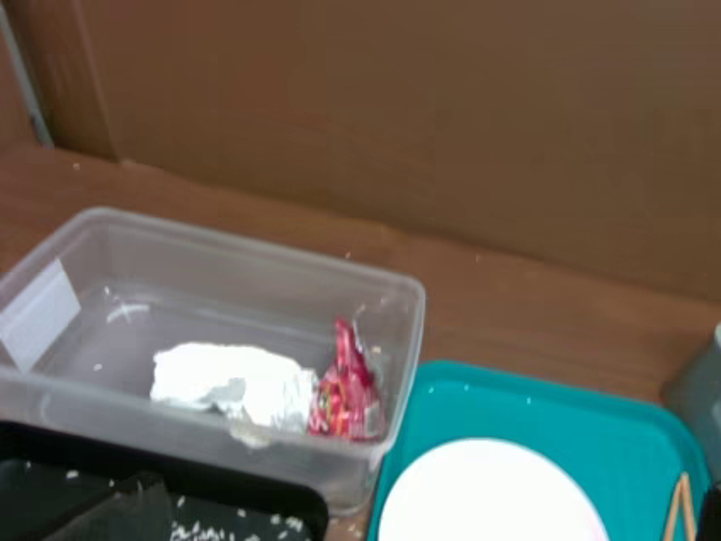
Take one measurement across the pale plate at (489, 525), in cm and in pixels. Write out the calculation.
Actual size ≈ 18.3 cm
Edges: (380, 525), (602, 525)
Size in pixels = 602 - 380 = 222 px
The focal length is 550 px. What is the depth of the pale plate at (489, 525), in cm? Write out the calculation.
Distance from the camera = focal length · actual size / size in pixels = 550 · 18.3 / 222 = 45.3 cm
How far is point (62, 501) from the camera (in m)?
0.407
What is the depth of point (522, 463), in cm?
48.8
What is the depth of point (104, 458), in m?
0.414
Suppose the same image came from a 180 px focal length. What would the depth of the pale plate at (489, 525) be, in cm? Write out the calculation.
Distance from the camera = focal length · actual size / size in pixels = 180 · 18.3 / 222 = 14.8 cm
